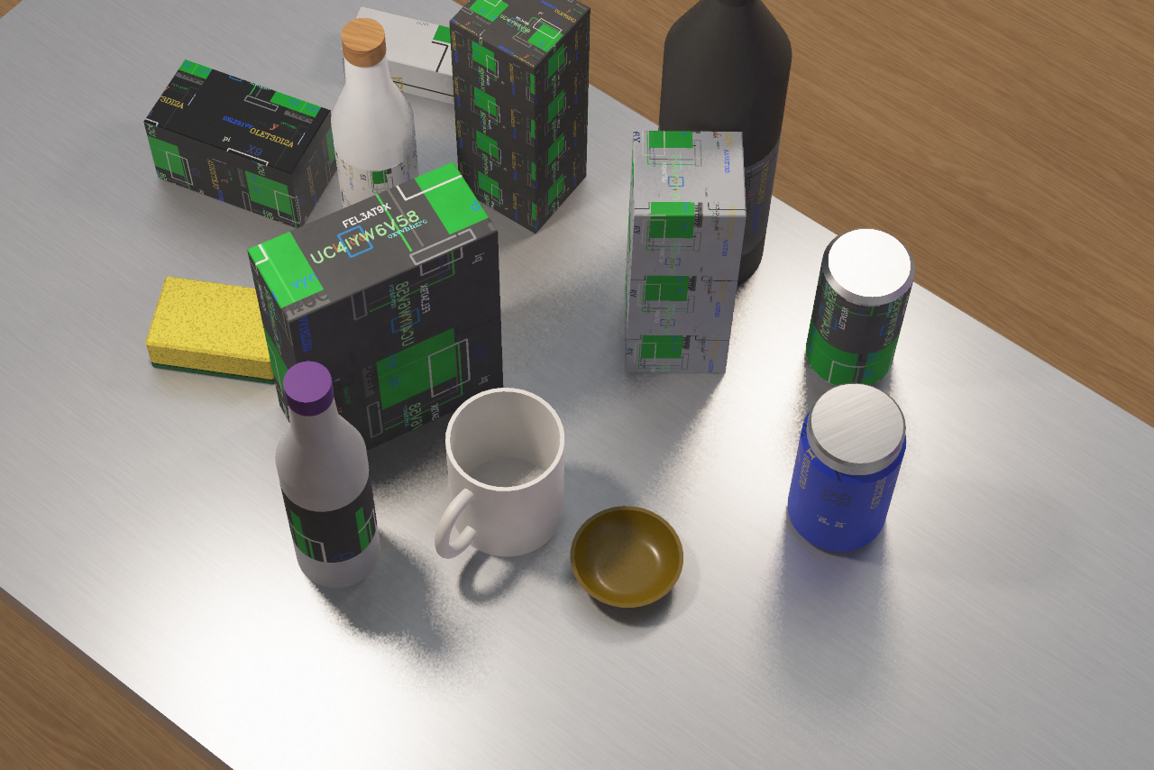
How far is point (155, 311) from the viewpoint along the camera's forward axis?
160.8 cm

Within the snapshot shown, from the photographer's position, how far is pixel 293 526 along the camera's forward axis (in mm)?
1472

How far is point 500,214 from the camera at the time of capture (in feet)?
5.571

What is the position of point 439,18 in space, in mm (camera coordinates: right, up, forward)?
(-114, 305, 1801)

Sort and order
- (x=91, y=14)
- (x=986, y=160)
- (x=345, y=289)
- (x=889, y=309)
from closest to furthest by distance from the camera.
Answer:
(x=345, y=289) < (x=889, y=309) < (x=91, y=14) < (x=986, y=160)

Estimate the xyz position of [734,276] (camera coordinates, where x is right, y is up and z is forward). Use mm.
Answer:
(110, 76, 1513)

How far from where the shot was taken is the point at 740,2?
142.1cm

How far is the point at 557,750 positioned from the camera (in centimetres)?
146.8

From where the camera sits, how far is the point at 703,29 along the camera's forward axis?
1446mm

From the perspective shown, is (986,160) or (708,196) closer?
(708,196)

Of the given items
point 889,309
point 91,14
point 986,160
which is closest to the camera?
point 889,309

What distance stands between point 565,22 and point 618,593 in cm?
40.5

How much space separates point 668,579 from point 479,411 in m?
0.178

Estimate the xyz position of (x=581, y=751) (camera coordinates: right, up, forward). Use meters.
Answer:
(0.003, -0.248, 1.467)

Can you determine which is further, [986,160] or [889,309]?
[986,160]

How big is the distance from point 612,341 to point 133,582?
1.299 ft

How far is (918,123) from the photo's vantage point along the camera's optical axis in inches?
114.50

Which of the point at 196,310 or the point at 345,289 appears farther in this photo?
the point at 196,310

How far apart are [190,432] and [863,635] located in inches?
20.08

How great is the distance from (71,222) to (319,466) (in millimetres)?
413

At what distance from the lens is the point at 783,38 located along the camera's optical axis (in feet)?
4.835

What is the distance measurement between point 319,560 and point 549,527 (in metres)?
0.164

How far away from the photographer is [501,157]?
163.3 cm
